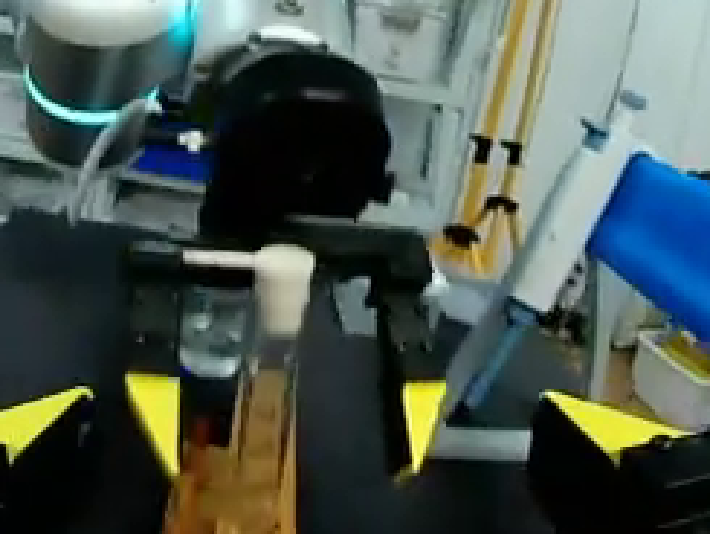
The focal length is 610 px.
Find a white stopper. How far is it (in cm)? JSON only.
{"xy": [285, 268], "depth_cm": 20.2}
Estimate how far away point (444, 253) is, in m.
1.888
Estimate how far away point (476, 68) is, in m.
1.880
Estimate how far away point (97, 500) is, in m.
0.332
